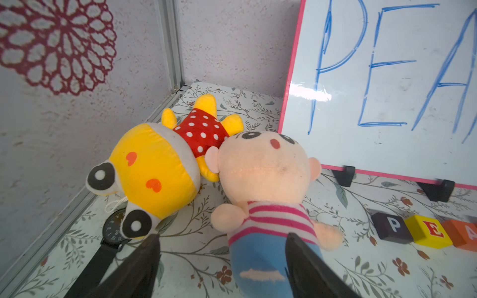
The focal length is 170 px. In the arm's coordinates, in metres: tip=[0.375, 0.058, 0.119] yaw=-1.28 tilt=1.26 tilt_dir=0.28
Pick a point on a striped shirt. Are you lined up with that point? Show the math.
Striped shirt: pixel (275, 218)
Where the gripper would land, going straight down: (223, 280)
Gap right in the image ≈ 0.045 m
Gap up in the image ≈ 0.032 m
Image right, in the arm's axes = (cos(yaw), sin(yaw)) = (cos(-1.28), sin(-1.28)) = (0.287, -0.958)
Image up, in the arm's axes = (-sin(yaw), cos(yaw)) = (0.958, 0.287)
Move = gap right × image right + gap up × image up = 0.045 × (0.287, -0.958) + 0.032 × (0.958, 0.287) = (0.044, -0.034) m
Goal = tip + move = (0.375, 0.058) + (0.044, -0.034) = (0.419, 0.024) m
Length of the move = √(0.044² + (-0.034)²) = 0.056 m
Lined up (within 0.02 m)? 0.056 ≥ 0.02, so no
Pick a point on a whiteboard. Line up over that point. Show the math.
Whiteboard: pixel (380, 112)
Where the gripper would land, going straight down: (223, 280)
Gap right in the image ≈ 0.225 m
Gap up in the image ≈ 0.173 m
Image right, in the arm's axes = (cos(yaw), sin(yaw)) = (cos(-1.28), sin(-1.28)) = (0.287, -0.958)
Image up, in the arm's axes = (-sin(yaw), cos(yaw)) = (0.958, 0.287)
Move = gap right × image right + gap up × image up = 0.225 × (0.287, -0.958) + 0.173 × (0.958, 0.287) = (0.230, -0.166) m
Goal = tip + move = (0.375, 0.058) + (0.230, -0.166) = (0.605, -0.108) m
Length of the move = √(0.230² + (-0.166)²) = 0.284 m
Lined up to begin with (within 0.02 m)? 0.284 ≥ 0.02, so no
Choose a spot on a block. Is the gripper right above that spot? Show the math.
Block: pixel (391, 229)
Where the gripper would land, going straight down: (223, 280)
Gap right in the image ≈ 0.209 m
Gap up in the image ≈ 0.047 m
Image right, in the arm's axes = (cos(yaw), sin(yaw)) = (cos(-1.28), sin(-1.28)) = (0.287, -0.958)
Image up, in the arm's axes = (-sin(yaw), cos(yaw)) = (0.958, 0.287)
Move = gap right × image right + gap up × image up = 0.209 × (0.287, -0.958) + 0.047 × (0.958, 0.287) = (0.105, -0.187) m
Goal = tip + move = (0.375, 0.058) + (0.105, -0.187) = (0.480, -0.129) m
Length of the move = √(0.105² + (-0.187)²) = 0.214 m
Lined up (within 0.02 m)? 0.214 ≥ 0.02, so no
